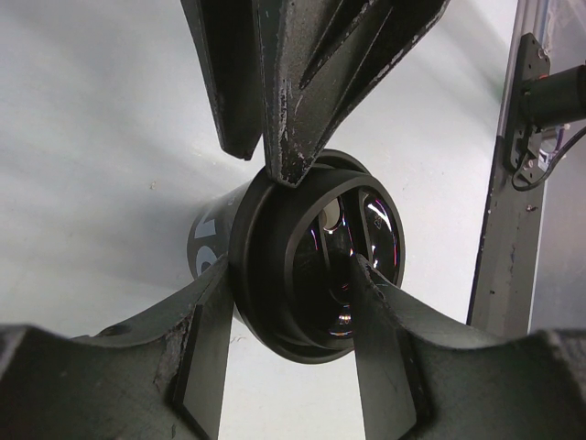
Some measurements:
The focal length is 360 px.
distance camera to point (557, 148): 49.4 centimetres
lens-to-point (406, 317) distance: 8.4 centimetres
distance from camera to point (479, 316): 38.2 centimetres
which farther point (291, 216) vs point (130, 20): point (130, 20)
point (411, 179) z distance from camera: 33.3 centimetres
